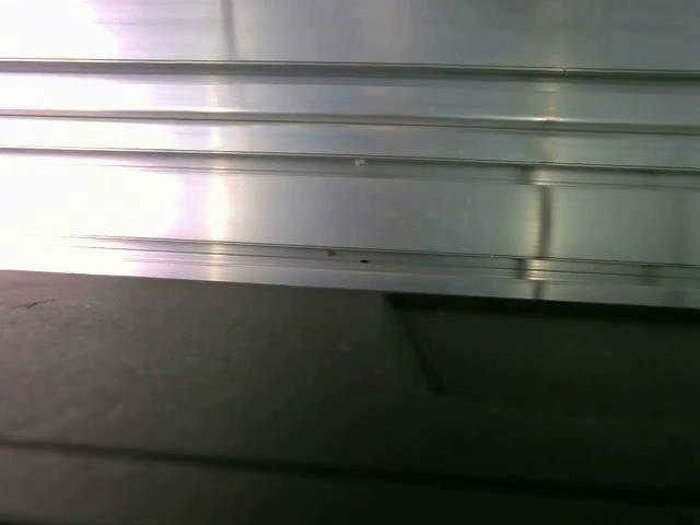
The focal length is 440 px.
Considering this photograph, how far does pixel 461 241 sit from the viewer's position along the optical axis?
21.0cm

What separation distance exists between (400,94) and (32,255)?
0.204 m

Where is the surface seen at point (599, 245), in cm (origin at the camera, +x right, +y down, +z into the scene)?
(11.8, -1.0, 20.5)

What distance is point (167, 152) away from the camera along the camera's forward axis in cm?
21.1

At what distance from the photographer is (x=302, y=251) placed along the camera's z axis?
8.52 inches

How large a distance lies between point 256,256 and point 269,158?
4.9 cm

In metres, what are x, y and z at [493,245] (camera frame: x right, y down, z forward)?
(0.069, -0.010, 0.209)

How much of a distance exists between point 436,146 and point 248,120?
8.8 cm

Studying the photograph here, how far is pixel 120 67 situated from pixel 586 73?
0.210m

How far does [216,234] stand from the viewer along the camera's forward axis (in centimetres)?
21.7

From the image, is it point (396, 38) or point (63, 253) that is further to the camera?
point (63, 253)

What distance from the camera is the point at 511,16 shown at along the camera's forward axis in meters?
0.185

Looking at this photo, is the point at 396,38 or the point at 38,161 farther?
the point at 38,161

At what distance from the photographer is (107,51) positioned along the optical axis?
197 millimetres

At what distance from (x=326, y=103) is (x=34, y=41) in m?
0.138

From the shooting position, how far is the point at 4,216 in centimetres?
22.3

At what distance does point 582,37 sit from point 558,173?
0.057 m

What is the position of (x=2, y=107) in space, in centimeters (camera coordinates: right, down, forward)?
(-16.7, -7.7, 20.7)

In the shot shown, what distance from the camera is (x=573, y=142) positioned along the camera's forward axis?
19.5cm

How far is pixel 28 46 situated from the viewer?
0.653 ft
